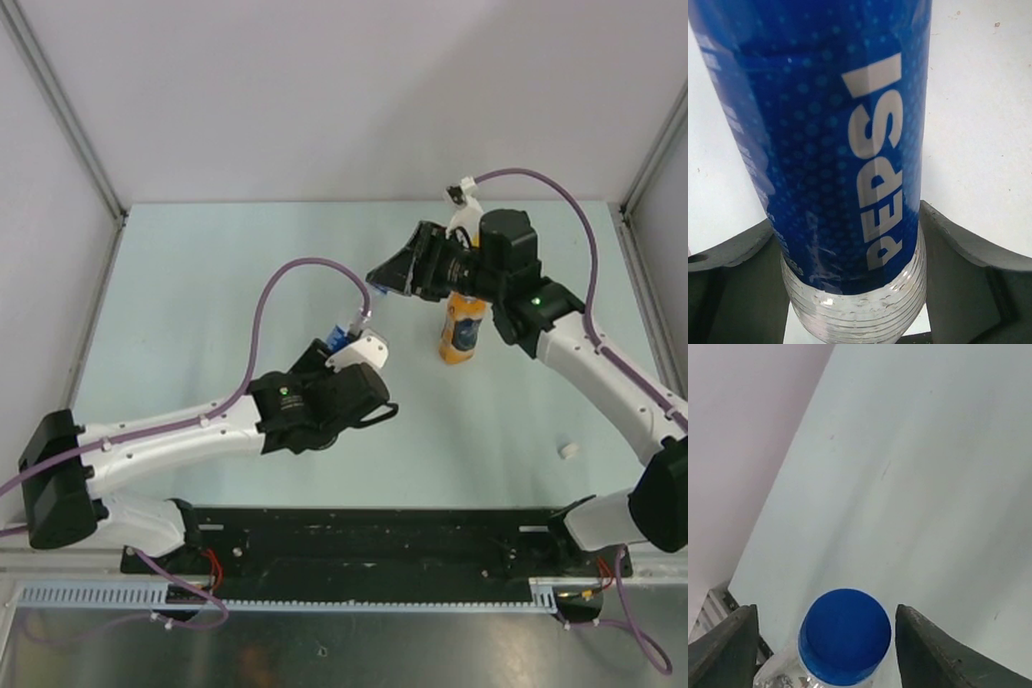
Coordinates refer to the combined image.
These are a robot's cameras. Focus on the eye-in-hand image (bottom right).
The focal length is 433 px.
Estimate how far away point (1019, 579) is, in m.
0.397
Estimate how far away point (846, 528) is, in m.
0.595
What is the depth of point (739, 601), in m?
0.767
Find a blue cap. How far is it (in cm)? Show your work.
Pixel: (845, 634)
Edge pixels: (820, 679), (868, 594)
Apparent span = sqrt((868 - 820)^2 + (679 - 594)^2) = 98 px
Physical span: about 3.3 cm
Distance from the camera = focal length * physical span / apparent span = 433 * 3.3 / 98 = 14.6 cm
